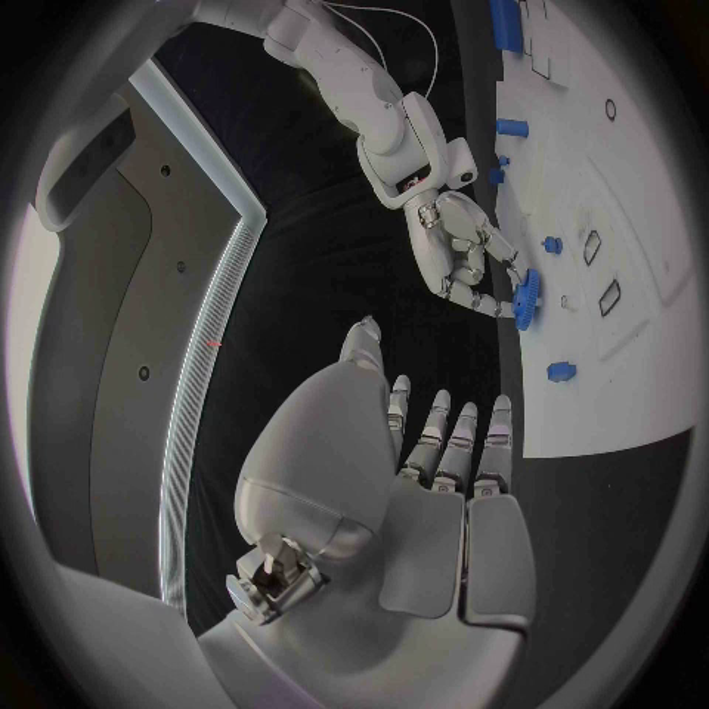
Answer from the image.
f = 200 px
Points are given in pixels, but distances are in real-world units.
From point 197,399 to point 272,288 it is 807 millimeters.
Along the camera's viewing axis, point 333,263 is 952 millimeters out.
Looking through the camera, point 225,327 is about 1279 millimeters away.
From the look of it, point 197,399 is 1095 millimeters from the camera.
